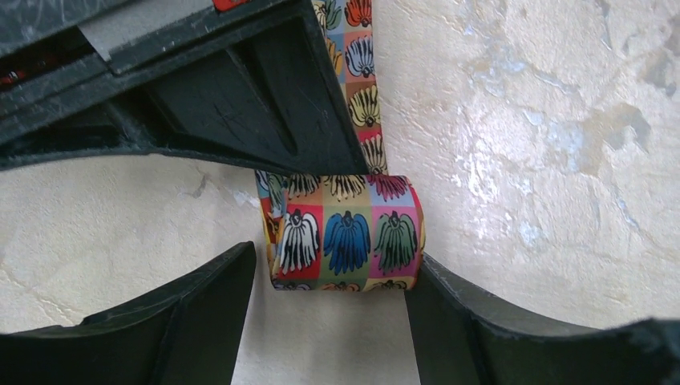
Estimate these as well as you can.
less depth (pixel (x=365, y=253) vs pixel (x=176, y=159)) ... pixel (x=365, y=253)
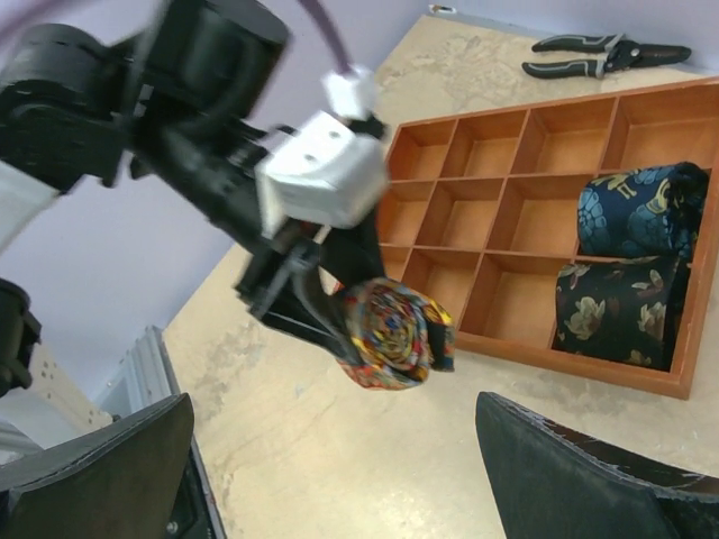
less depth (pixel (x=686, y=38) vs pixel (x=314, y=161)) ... pixel (x=314, y=161)
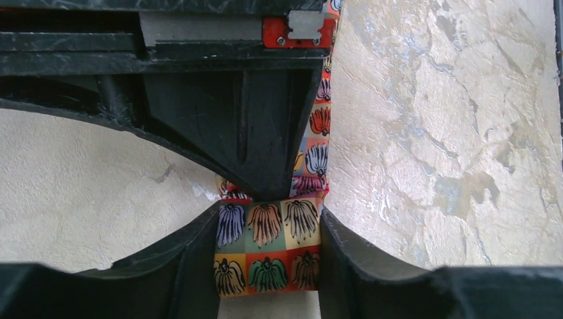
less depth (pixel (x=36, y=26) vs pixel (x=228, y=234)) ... pixel (x=36, y=26)
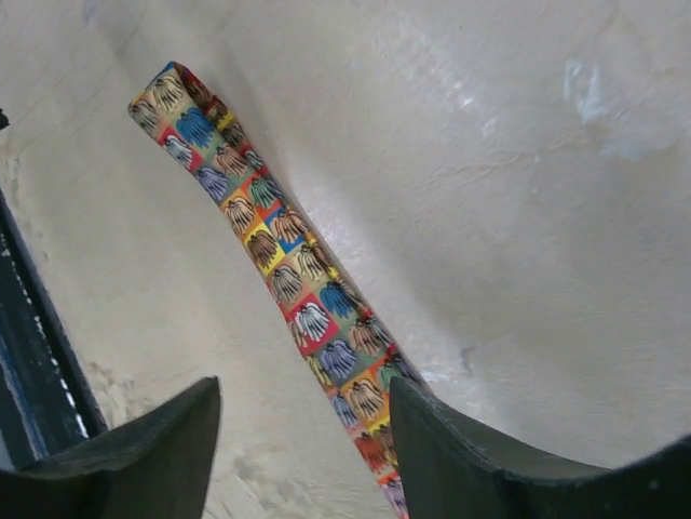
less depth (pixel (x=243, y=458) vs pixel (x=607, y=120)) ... pixel (x=607, y=120)
